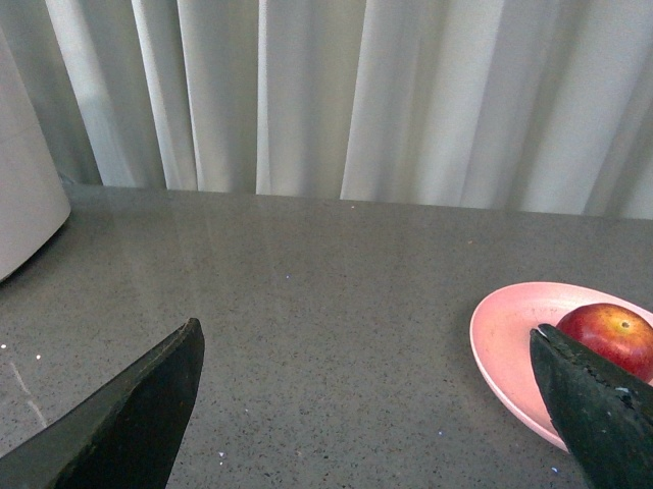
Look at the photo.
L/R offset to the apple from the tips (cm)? Right 23.4 cm
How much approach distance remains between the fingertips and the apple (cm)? Around 18.5 cm
